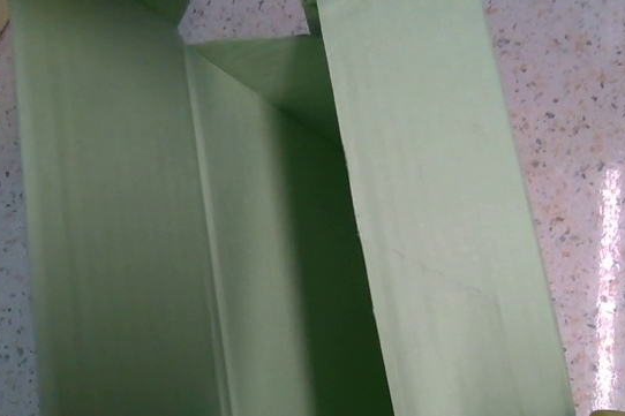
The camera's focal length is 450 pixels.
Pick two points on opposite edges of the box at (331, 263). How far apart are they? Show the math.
Physical size ≈ 8.6 cm
Endpoints: (33, 285), (537, 249)
Apparent size = √((537 − 33)² + (285 − 249)²) = 505 px
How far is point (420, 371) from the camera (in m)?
0.08
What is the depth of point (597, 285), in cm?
18.9
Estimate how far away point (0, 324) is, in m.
0.21
